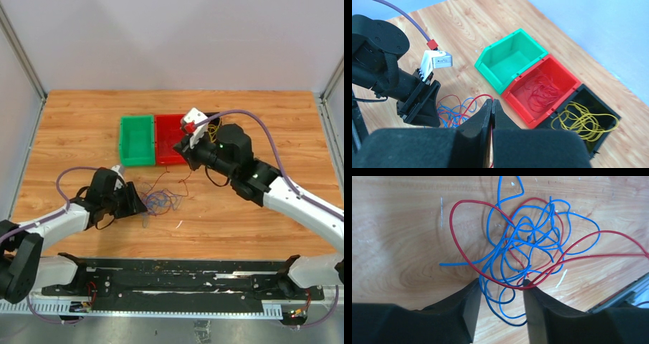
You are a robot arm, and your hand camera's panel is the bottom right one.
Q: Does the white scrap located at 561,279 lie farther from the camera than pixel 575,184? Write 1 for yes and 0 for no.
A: 1
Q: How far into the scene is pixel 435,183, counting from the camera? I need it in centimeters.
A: 10.7
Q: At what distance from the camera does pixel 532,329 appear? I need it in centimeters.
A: 9.8
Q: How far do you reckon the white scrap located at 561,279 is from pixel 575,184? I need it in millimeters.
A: 135
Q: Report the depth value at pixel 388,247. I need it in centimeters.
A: 10.3
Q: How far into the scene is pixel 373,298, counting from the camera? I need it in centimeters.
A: 10.8
